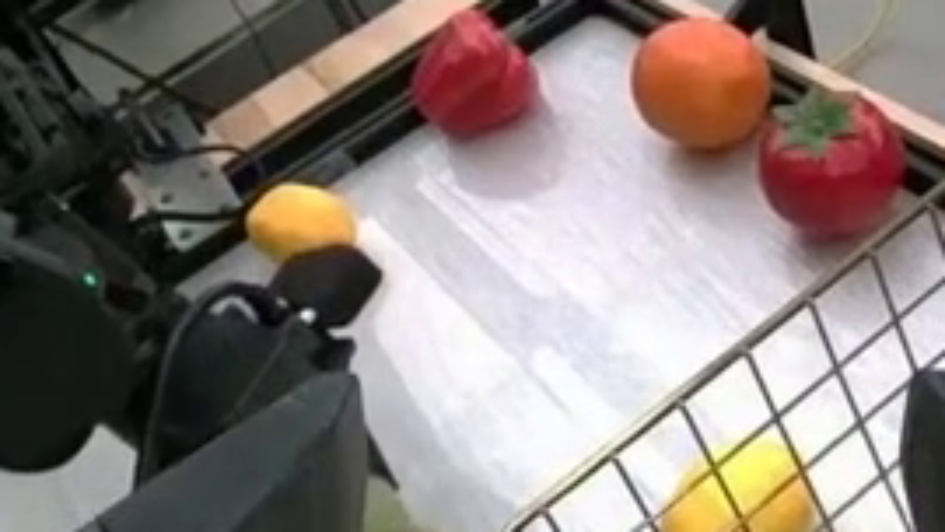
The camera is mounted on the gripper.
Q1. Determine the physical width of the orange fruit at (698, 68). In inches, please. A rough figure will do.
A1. 3 in

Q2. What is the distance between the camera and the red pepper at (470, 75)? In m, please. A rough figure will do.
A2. 0.75 m

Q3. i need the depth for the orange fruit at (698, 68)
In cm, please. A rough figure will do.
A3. 63 cm

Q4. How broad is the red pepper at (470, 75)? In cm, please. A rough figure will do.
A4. 7 cm

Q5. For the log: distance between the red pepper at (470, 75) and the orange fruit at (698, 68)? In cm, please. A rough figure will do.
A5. 18 cm

